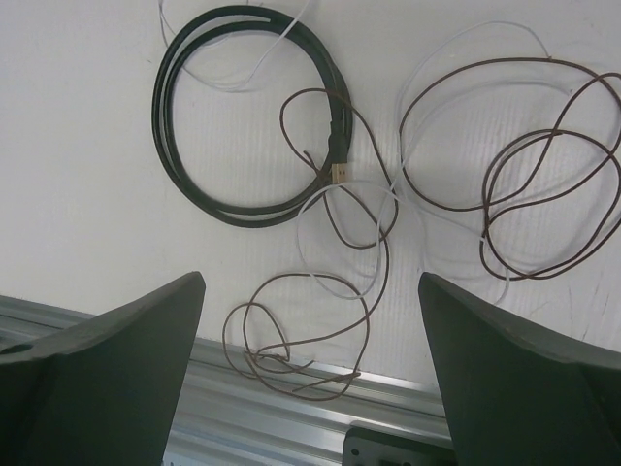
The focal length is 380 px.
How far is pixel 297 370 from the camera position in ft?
1.007

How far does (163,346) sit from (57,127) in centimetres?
30.8

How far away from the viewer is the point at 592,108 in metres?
0.212

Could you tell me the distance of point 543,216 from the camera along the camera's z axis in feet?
0.758

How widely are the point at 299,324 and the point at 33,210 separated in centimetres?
27.8

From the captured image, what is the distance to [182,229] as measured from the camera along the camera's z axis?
12.23 inches

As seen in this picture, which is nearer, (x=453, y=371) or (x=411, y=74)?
(x=453, y=371)

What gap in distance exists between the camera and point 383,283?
0.819ft

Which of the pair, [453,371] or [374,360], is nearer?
[453,371]

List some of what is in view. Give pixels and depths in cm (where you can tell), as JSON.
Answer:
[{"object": "black coil", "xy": [177, 166], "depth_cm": 29.5}, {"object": "white wire", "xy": [299, 233]}]

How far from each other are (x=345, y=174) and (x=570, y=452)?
0.655ft

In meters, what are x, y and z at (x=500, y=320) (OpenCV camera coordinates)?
(0.046, 0.020, 0.093)

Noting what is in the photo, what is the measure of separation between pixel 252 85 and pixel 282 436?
0.284m

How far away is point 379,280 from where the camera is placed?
271mm

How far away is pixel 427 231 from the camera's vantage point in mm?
254

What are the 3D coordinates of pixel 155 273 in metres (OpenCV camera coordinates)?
(-0.136, 0.031, 0.329)

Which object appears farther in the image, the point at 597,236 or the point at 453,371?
the point at 597,236

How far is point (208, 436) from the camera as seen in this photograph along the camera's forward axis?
34.9 cm
